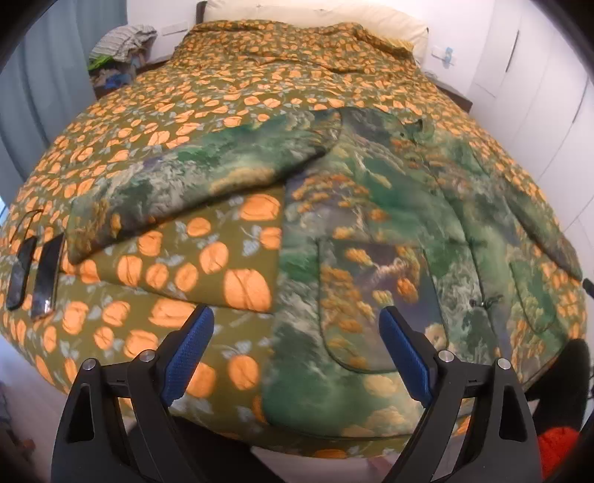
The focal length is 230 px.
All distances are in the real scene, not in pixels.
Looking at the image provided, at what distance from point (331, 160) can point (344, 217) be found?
11.4 cm

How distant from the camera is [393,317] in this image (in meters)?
0.095

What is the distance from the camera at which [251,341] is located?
0.645 ft

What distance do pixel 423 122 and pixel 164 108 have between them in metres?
0.692

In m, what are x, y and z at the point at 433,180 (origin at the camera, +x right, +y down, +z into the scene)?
(0.257, -0.124, 0.358)

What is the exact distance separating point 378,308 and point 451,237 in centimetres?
17.5

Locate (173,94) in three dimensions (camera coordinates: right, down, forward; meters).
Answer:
(-0.389, -0.487, 0.536)

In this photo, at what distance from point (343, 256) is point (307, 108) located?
1.382 ft

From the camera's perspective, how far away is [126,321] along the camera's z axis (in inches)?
7.34

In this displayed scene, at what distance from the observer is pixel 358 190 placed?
0.307 m

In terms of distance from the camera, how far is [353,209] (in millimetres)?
283

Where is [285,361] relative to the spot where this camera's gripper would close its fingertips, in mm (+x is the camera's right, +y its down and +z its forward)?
(-7, 53, 30)

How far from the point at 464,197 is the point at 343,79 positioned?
73.3 centimetres

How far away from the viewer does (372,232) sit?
265 mm

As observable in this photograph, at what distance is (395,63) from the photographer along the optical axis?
101.4 cm

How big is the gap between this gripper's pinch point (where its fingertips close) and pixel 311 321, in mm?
70

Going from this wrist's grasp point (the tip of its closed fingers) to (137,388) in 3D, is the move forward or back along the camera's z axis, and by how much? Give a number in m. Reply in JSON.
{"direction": "back", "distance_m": 0.082}

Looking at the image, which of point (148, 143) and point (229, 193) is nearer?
point (229, 193)

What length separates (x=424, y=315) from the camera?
0.208 m

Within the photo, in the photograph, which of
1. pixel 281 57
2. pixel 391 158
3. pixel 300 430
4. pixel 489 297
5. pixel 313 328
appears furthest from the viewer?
pixel 281 57

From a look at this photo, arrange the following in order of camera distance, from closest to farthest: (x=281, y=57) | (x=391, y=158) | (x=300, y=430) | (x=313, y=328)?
(x=300, y=430), (x=313, y=328), (x=391, y=158), (x=281, y=57)

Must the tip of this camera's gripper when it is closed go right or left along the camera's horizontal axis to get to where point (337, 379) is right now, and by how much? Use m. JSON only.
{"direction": "right", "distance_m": 0.034}

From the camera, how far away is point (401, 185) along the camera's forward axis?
0.328m

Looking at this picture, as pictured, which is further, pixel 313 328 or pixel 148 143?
pixel 148 143

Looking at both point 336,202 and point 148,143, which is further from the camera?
point 148,143

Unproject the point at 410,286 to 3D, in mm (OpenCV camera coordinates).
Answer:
(127, 44, 228)

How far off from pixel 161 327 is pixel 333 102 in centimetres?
61.0
